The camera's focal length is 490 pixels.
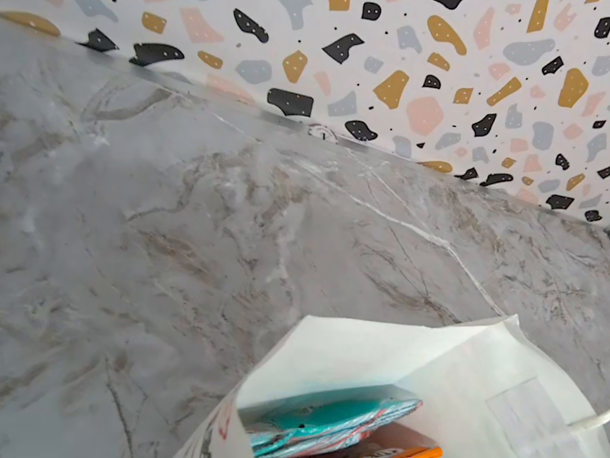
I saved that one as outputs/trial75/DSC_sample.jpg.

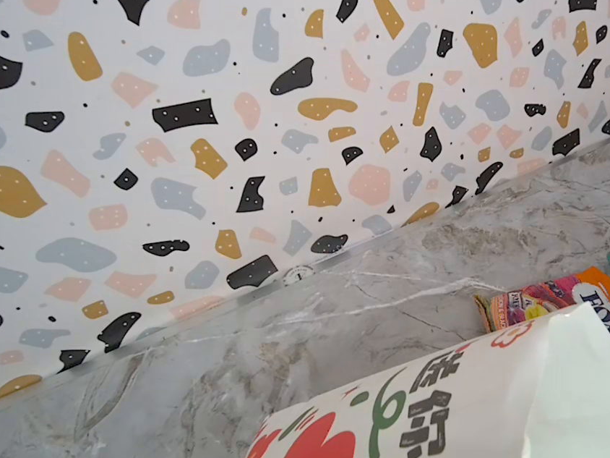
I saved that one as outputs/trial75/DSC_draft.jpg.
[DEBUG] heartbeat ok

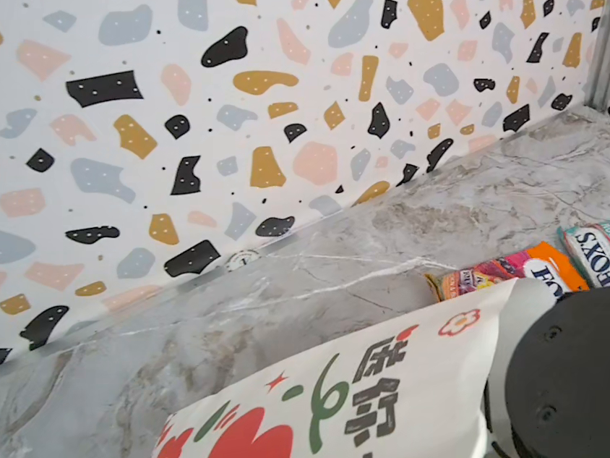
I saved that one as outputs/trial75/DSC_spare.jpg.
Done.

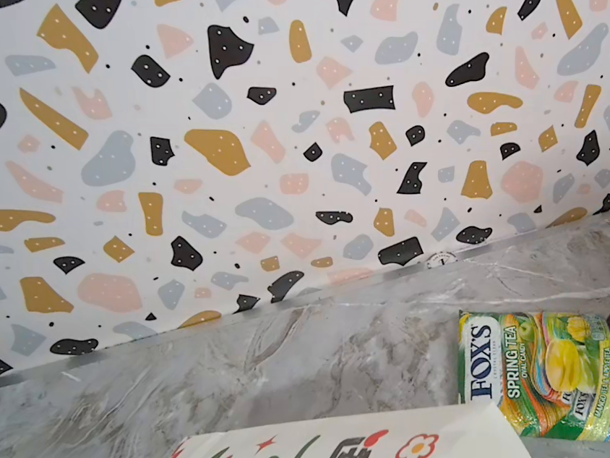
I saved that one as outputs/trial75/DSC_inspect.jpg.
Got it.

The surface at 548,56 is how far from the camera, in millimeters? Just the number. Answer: 495
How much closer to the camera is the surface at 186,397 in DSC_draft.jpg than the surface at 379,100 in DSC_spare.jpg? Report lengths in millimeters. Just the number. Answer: 92
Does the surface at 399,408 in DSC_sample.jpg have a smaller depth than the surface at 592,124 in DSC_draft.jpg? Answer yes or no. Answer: Yes
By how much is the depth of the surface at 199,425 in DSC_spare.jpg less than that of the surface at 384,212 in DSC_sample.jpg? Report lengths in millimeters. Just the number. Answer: 346
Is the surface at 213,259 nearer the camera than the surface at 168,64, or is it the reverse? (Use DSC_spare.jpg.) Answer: surface at 168,64
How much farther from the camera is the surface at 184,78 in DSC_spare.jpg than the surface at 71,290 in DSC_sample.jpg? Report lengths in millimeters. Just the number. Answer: 72
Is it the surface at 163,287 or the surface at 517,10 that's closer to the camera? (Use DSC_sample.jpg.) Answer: surface at 163,287
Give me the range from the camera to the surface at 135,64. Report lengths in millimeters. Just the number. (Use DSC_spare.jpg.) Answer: 481
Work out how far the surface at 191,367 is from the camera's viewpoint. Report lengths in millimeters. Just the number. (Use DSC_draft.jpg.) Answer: 534
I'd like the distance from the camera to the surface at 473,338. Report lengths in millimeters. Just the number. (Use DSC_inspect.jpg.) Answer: 443
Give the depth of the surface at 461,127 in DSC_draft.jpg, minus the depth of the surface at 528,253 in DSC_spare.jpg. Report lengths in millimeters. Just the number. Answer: 132
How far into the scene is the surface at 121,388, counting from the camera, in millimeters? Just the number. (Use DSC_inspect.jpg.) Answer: 571
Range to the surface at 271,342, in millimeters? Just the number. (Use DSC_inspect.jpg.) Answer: 561
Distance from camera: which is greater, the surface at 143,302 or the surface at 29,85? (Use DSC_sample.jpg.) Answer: surface at 29,85
